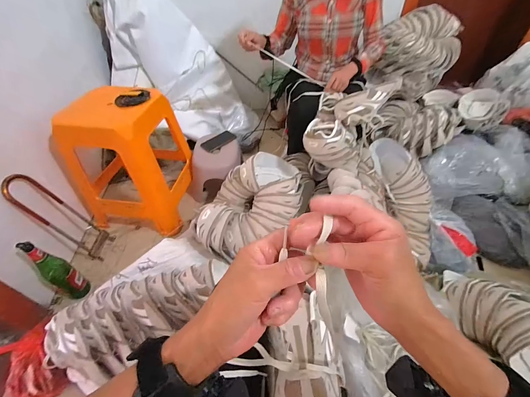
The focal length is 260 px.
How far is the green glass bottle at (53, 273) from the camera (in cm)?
77.8
